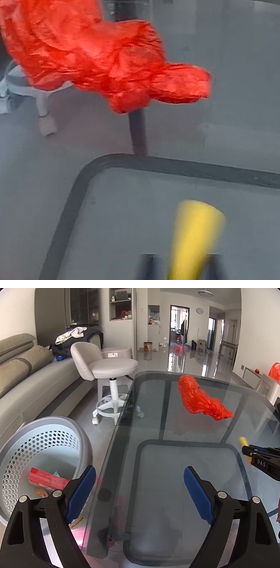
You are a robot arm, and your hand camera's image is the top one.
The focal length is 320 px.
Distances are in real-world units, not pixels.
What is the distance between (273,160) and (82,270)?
0.384 feet

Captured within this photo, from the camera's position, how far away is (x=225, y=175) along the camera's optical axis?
16.1cm

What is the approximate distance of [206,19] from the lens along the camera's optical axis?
0.307 m

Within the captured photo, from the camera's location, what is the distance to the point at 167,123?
192 millimetres

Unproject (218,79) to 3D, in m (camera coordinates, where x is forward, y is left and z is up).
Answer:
(0.225, -0.056, 0.045)

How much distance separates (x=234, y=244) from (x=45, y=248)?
8.9cm

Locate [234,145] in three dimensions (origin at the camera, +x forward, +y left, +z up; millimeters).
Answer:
(177, -54, -2)

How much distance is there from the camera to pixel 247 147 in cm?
17.5

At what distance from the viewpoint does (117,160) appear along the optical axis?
174 mm

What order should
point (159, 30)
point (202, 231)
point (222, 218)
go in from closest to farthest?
point (202, 231) → point (222, 218) → point (159, 30)

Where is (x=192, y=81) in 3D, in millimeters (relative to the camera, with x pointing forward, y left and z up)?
(168, -28, 32)

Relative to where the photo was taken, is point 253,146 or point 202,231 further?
point 253,146

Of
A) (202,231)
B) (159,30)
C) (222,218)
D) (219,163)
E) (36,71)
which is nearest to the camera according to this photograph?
(202,231)

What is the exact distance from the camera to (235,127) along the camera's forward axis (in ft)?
0.615

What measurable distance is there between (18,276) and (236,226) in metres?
0.106

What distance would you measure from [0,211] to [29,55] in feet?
0.307

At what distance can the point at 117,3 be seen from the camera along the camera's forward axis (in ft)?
1.158

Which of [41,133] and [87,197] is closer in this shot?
[87,197]

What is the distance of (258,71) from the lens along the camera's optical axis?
23.2 centimetres

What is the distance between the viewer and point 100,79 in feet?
0.551

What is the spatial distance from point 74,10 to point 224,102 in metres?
0.113

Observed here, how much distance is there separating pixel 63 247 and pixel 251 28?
267 millimetres
